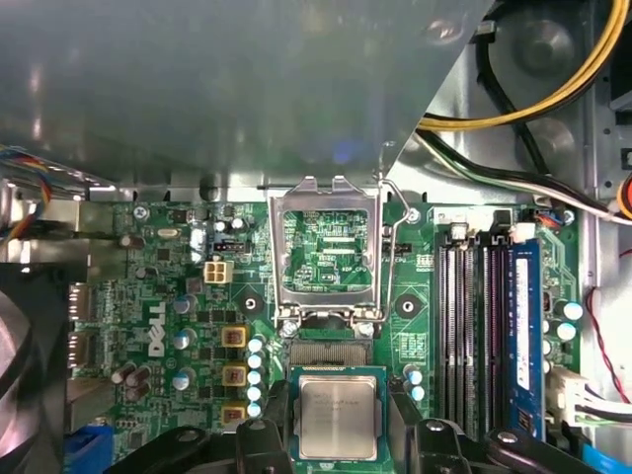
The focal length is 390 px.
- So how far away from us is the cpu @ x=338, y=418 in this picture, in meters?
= 0.149
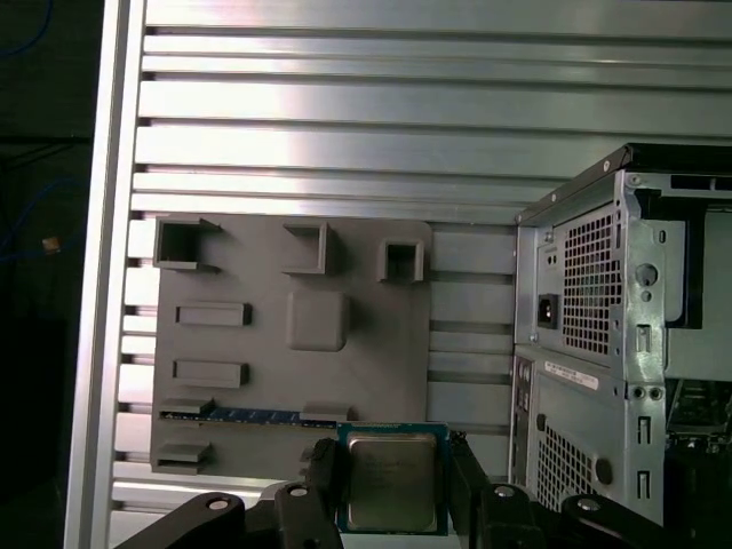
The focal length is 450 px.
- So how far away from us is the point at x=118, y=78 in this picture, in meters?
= 0.385
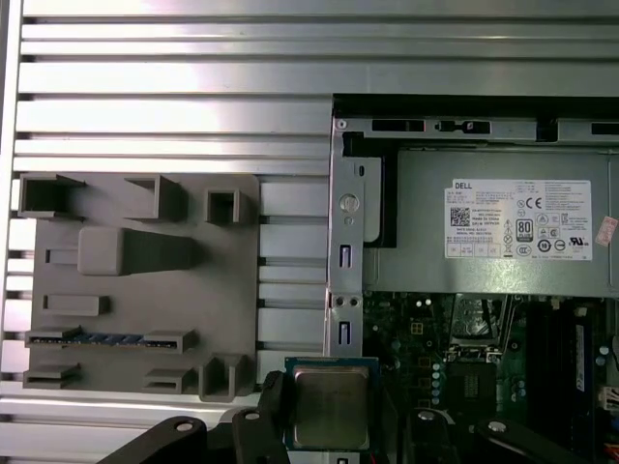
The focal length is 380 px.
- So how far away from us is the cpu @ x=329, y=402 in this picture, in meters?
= 0.147
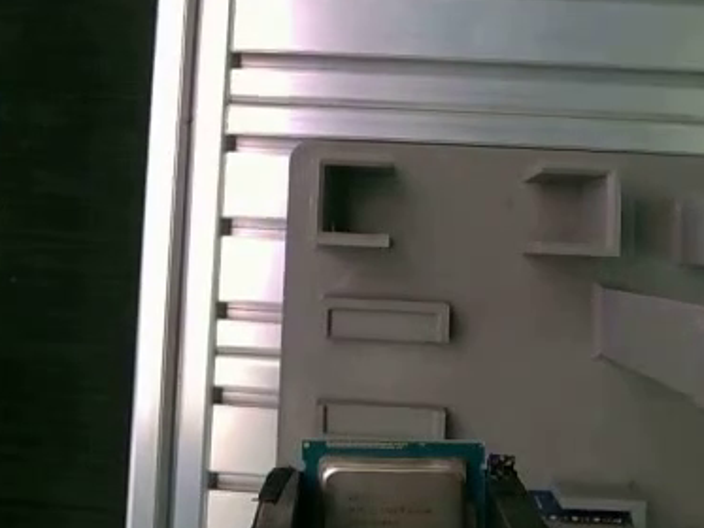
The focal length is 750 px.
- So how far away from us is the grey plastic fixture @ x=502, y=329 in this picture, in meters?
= 0.343
